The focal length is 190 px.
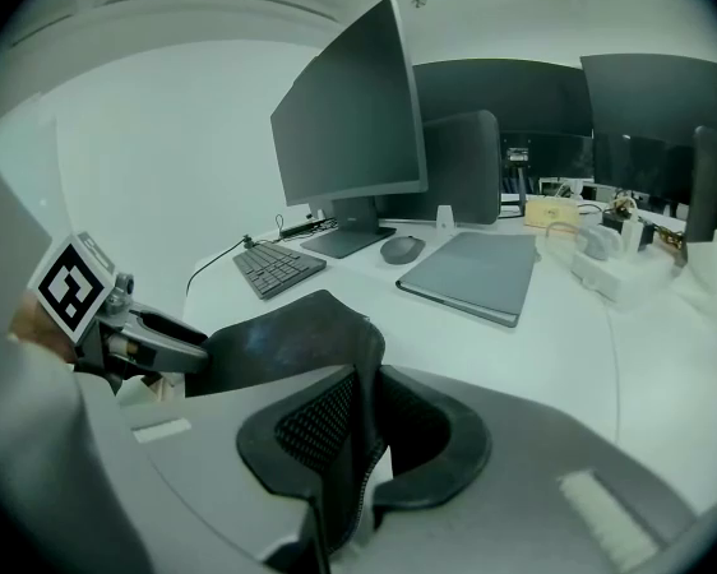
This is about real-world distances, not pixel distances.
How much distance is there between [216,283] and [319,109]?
18.74 inches

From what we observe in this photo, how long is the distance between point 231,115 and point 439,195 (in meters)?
1.104

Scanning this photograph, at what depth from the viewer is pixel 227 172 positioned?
78.0cm

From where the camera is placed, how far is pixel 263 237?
768 millimetres

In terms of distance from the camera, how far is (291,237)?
670 millimetres

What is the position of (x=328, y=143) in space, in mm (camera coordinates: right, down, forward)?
(-64, -292, 331)

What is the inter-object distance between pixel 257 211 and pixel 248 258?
0.576 m

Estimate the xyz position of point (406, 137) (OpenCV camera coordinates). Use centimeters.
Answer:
(6.4, -20.3, 21.2)

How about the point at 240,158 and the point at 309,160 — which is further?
the point at 240,158

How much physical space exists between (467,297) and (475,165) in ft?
1.011

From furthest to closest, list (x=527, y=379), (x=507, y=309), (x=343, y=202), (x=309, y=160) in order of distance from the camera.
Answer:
(x=343, y=202) → (x=309, y=160) → (x=507, y=309) → (x=527, y=379)

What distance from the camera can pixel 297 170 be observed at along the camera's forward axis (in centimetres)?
46.8

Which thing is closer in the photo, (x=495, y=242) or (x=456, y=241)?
(x=495, y=242)

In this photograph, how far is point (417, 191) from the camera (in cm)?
24.2

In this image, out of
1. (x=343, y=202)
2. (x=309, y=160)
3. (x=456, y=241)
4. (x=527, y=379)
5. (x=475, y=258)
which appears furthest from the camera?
(x=343, y=202)

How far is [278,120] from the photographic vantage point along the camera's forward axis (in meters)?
0.441

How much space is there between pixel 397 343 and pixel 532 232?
0.397m

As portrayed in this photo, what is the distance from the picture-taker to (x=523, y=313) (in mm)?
163

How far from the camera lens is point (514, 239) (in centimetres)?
26.3

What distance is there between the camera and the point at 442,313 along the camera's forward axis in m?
0.198

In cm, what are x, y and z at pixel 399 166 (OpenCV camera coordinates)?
(5.9, -17.4, 24.3)

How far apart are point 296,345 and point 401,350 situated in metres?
0.105
